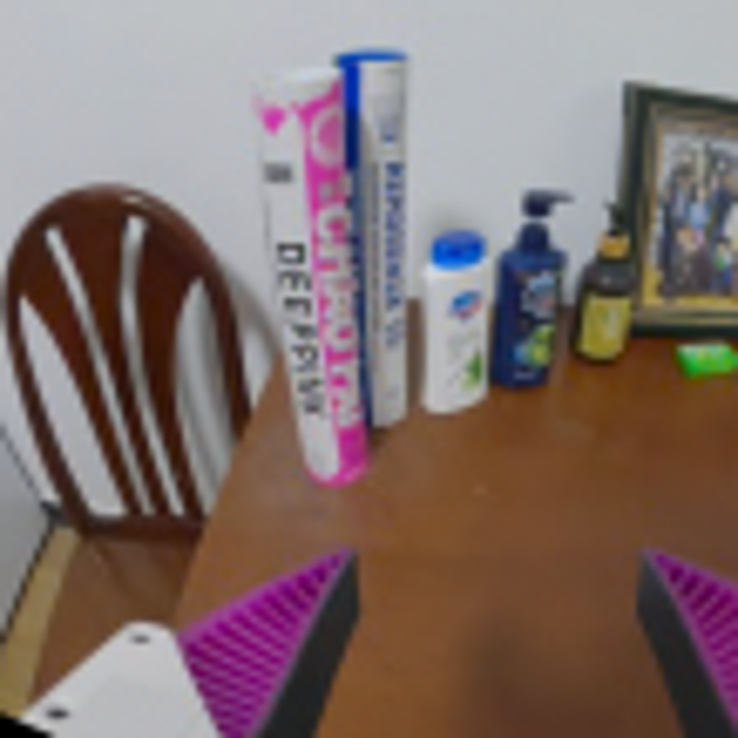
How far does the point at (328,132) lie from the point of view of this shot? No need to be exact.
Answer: About 41 cm from the camera.
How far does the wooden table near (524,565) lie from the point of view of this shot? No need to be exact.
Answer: About 51 cm from the camera.
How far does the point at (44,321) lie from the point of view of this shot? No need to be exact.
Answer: About 80 cm from the camera.
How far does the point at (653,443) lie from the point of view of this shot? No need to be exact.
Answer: About 61 cm from the camera.
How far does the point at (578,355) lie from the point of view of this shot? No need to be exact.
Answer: About 76 cm from the camera.
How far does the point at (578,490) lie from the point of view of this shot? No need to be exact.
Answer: About 57 cm from the camera.
